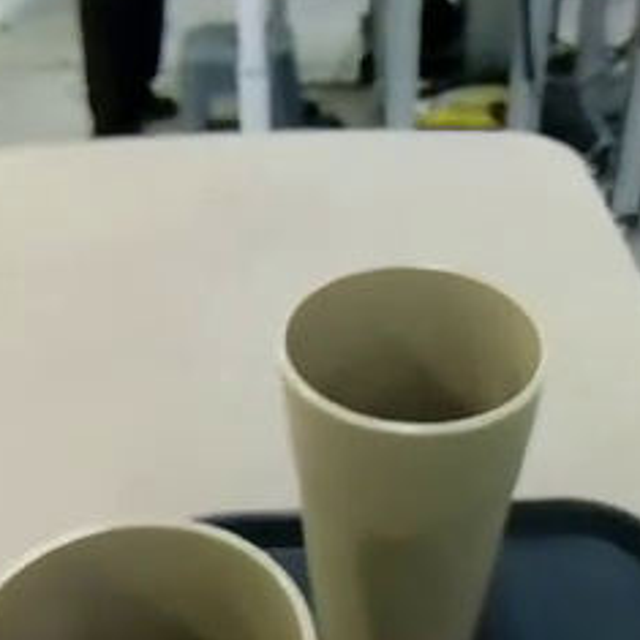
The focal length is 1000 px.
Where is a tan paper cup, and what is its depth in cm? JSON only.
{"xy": [412, 369], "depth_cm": 35.9}
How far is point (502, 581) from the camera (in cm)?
43.9
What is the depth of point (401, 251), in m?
0.637
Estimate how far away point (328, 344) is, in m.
0.340
